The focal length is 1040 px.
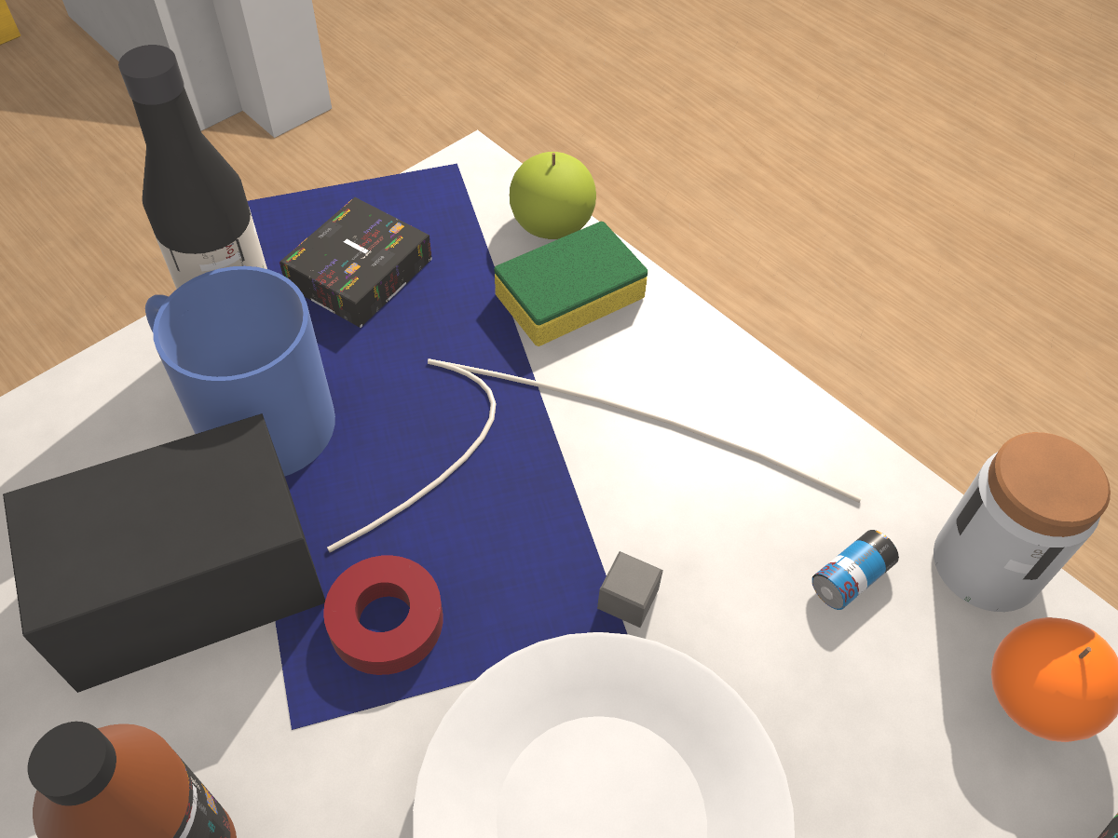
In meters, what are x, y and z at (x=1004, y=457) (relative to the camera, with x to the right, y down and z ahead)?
(0.247, 0.021, 0.572)

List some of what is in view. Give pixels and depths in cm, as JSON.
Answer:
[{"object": "bottle", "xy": [118, 787], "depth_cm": 42.8}, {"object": "box", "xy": [357, 261], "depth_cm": 75.7}]

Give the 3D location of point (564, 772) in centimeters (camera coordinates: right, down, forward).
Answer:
(0.3, 19.4, 56.8)

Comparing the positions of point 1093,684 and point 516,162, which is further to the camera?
point 516,162

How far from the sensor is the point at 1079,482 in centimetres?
56.4

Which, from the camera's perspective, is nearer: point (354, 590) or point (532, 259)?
point (354, 590)

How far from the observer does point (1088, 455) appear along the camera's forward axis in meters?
0.575

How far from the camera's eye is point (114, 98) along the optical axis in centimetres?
190.1

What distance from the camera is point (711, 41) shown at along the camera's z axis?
2047mm

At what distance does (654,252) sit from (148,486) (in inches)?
48.31

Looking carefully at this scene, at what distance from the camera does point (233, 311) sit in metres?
0.669

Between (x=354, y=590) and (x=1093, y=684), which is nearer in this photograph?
(x=1093, y=684)

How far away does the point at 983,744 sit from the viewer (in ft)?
1.924

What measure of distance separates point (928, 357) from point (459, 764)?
4.040 feet

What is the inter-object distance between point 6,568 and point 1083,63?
211.0 centimetres

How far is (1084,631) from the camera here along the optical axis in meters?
0.566

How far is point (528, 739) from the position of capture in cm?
57.7

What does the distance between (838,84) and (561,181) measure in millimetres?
1400
